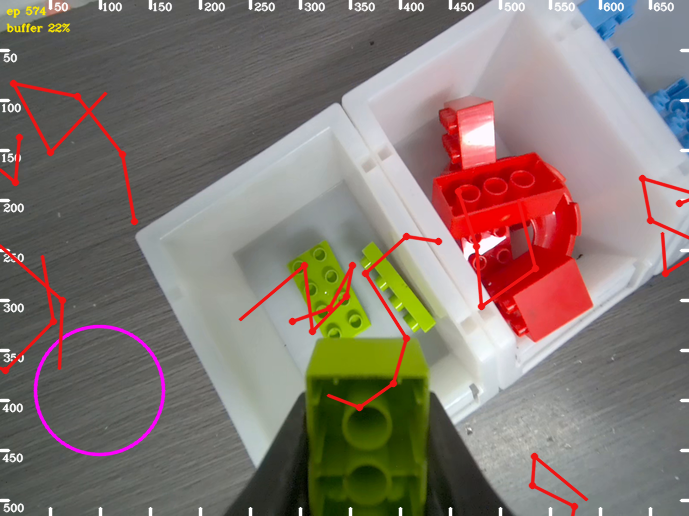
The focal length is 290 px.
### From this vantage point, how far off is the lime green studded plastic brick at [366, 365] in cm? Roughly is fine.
8

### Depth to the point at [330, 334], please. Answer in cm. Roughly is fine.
20

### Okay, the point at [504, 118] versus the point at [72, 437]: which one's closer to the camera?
point at [504, 118]

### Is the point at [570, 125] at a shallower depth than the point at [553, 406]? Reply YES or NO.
YES

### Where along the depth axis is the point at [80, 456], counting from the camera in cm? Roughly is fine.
23

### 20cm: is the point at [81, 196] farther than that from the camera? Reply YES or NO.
YES

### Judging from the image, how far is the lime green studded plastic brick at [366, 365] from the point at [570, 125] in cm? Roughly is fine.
18

